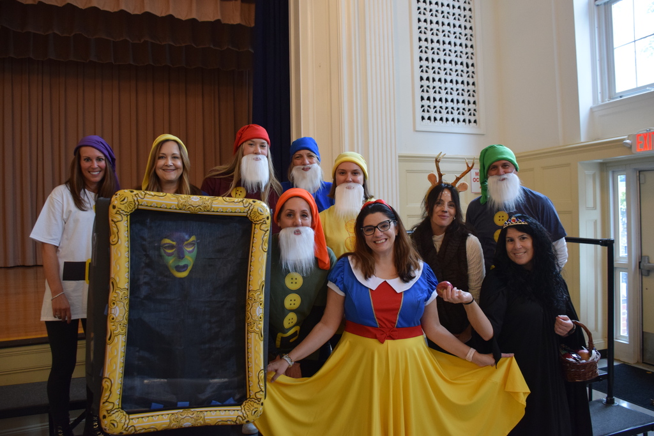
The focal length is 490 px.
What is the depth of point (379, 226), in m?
2.125
